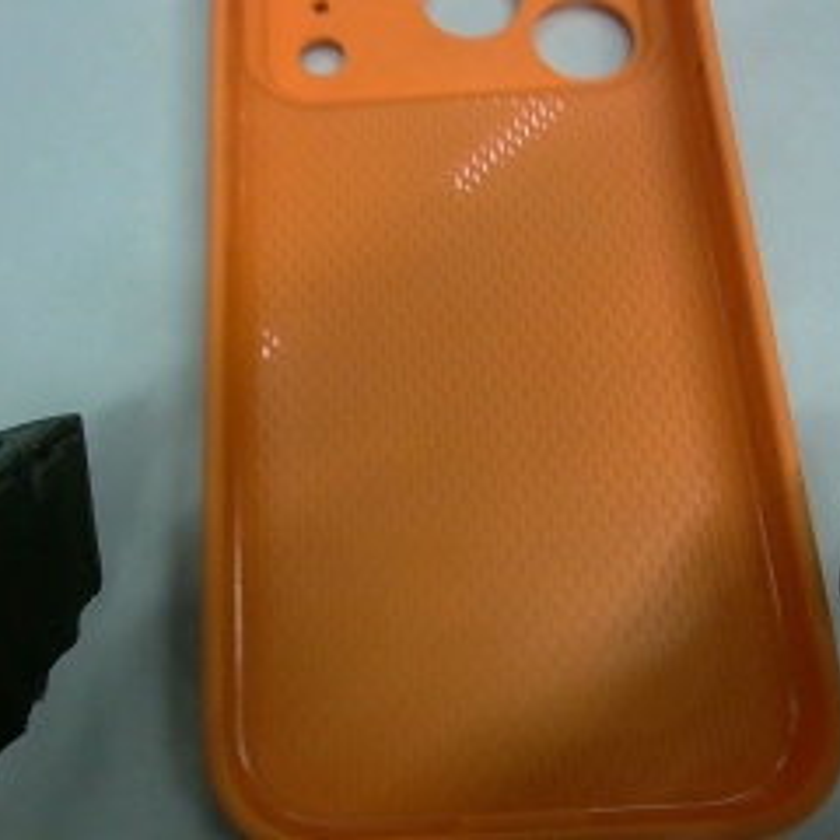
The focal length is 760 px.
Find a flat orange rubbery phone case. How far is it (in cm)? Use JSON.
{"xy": [505, 456], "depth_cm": 10.6}
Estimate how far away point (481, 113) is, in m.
0.122
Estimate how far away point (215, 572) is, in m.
0.100
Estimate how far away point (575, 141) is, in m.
0.120
